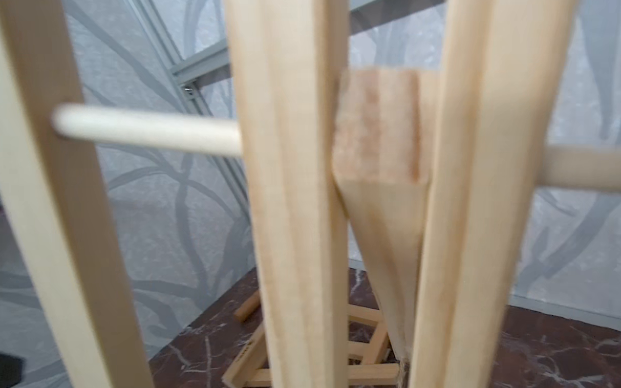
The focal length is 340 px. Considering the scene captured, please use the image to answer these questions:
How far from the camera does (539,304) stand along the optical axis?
1.297ft

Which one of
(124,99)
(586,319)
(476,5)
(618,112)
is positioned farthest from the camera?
(124,99)

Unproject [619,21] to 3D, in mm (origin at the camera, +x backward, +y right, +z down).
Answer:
(-255, 250, -131)

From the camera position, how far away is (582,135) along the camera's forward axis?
1.004 feet

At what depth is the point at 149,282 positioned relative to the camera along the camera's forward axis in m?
0.74

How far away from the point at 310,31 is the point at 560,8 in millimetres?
32

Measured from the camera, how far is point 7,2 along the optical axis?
6.3cm

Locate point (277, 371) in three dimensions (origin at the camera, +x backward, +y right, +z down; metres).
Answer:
(-0.070, -0.006, 0.034)

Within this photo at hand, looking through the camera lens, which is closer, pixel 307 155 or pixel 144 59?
pixel 307 155

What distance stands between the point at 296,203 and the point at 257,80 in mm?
19

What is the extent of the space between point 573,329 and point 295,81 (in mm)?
450

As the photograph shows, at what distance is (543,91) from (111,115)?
0.07 metres

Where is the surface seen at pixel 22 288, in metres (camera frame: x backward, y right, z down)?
(-0.631, -0.455, 0.148)

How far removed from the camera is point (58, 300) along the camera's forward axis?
0.07 meters

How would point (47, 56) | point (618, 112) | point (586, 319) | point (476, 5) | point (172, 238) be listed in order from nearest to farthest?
point (476, 5) < point (47, 56) < point (618, 112) < point (586, 319) < point (172, 238)

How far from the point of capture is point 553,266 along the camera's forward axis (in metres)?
0.38

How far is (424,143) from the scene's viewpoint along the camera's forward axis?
51 mm

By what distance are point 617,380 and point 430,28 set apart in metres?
0.39

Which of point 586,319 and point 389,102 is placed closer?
point 389,102

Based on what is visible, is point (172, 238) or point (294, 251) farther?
point (172, 238)

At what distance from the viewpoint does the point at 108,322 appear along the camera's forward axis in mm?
76

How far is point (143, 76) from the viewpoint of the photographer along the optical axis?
0.73 m
